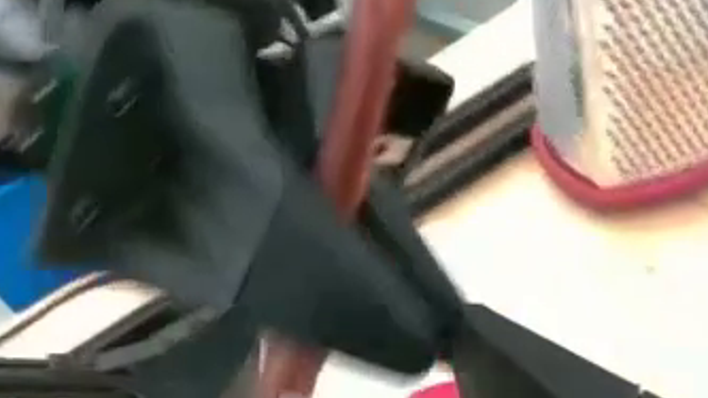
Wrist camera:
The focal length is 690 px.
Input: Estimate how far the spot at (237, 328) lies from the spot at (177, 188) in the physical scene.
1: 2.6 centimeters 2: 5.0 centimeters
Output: 2
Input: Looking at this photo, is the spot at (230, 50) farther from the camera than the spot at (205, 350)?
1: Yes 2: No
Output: 1
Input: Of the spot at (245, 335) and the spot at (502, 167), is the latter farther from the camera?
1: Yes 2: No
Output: 1
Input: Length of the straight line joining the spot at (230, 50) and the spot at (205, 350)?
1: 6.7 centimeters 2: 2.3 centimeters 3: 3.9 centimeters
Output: 1
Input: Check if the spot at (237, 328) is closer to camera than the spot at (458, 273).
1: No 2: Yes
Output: 2
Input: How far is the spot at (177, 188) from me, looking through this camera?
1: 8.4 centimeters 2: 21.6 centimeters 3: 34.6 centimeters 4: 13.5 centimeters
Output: 4
